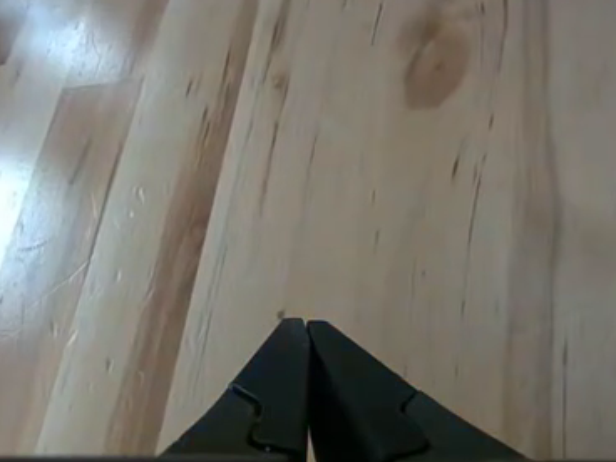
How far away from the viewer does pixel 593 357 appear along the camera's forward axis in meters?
0.13

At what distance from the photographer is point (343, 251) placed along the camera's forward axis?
0.16 m

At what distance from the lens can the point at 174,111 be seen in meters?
0.21

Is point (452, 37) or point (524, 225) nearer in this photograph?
point (524, 225)

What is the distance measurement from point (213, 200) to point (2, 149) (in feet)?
0.40

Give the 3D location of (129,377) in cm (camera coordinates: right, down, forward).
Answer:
(-5.9, 4.8, 17.2)

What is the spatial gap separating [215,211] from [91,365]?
6.8 centimetres

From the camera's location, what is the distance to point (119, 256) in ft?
0.63

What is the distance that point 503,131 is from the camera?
0.527 feet

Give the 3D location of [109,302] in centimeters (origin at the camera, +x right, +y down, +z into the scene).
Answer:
(-7.1, 2.5, 18.6)

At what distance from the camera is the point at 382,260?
158mm

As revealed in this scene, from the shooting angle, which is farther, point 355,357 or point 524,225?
point 524,225

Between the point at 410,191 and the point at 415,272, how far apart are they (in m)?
0.03

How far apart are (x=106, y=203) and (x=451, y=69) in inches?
5.18

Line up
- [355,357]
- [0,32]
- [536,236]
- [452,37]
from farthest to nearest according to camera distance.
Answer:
[0,32]
[452,37]
[536,236]
[355,357]

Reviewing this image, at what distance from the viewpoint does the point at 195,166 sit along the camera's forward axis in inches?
7.70

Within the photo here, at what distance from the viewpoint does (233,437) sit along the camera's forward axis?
0.06 meters

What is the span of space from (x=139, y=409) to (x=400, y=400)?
0.12 metres

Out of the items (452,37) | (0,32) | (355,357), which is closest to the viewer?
(355,357)

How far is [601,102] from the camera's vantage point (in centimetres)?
15.4

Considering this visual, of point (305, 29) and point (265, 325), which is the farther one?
point (305, 29)

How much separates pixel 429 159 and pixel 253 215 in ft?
0.19

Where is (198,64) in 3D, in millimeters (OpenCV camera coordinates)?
(-44, -66, 215)
